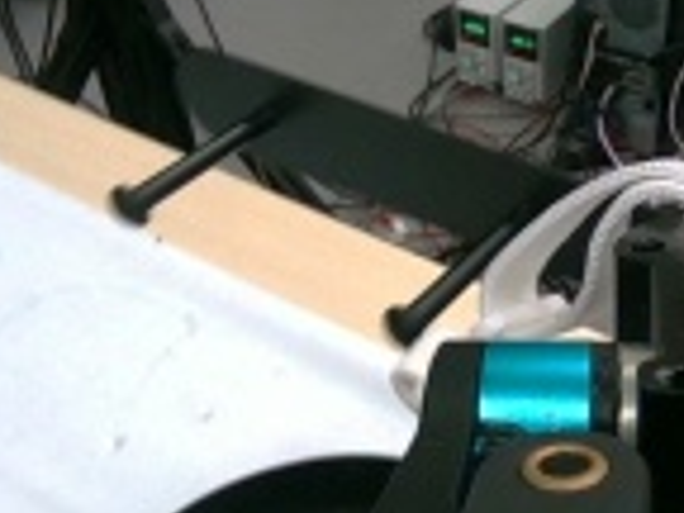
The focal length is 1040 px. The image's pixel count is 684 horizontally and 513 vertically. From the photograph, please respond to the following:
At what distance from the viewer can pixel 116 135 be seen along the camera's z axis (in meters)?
0.620

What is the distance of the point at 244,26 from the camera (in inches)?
82.88

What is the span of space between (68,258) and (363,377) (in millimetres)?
159

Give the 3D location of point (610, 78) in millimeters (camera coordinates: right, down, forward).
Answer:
(411, -277, 1555)

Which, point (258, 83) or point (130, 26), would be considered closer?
point (258, 83)

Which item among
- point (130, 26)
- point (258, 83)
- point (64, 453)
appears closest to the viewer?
point (258, 83)

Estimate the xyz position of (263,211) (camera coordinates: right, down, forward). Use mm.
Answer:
(-36, -23, 549)

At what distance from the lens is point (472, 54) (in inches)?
69.32

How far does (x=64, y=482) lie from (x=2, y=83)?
1.121 feet

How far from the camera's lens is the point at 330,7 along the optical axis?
213.7 cm

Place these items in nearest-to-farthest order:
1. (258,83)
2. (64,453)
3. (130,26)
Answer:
(258,83), (64,453), (130,26)

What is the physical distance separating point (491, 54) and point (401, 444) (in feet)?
4.613

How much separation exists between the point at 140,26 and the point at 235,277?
103.6 cm

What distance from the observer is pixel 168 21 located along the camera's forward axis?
1.478m

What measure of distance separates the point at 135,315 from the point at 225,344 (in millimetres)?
45

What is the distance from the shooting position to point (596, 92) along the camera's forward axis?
1.558 meters

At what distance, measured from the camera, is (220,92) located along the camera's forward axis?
0.239 m

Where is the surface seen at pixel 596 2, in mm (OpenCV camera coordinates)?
(376, -381, 1503)

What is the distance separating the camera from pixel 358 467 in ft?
1.154

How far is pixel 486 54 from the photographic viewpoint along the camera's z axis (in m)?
1.734

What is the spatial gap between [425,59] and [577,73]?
16.22 inches
